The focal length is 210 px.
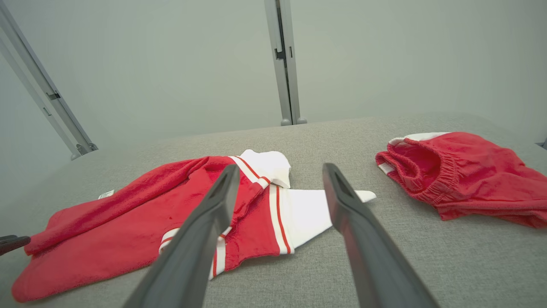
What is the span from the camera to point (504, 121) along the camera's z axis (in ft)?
2.44

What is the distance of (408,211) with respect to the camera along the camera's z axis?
0.25m

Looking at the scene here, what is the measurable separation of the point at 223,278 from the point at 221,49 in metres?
0.74

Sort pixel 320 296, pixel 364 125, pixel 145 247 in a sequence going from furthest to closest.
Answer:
pixel 364 125, pixel 145 247, pixel 320 296

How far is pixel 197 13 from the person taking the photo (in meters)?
0.69

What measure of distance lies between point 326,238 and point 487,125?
42.7 cm

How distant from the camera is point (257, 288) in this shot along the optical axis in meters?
0.21

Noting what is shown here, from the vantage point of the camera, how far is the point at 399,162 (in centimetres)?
27.9

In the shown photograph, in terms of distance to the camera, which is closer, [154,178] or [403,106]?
[154,178]

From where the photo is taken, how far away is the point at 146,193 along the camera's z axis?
0.33 m

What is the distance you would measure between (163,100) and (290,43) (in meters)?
0.56

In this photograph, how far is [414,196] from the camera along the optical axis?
0.772ft

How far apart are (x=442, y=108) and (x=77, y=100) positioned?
149.6cm

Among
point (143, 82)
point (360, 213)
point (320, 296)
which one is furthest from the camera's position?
point (143, 82)

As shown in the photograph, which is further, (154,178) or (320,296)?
(154,178)

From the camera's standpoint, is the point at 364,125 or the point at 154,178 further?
the point at 364,125

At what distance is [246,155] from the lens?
36.3 cm

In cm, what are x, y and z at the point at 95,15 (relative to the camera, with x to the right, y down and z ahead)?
(-63.3, -49.1, 71.7)

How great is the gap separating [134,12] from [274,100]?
0.57 meters

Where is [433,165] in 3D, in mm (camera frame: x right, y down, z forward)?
(197, 15, 252)

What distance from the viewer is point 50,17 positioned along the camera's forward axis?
726 millimetres

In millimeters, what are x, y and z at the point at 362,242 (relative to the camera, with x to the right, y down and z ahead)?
(29, 29, 68)

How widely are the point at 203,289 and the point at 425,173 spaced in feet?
0.93
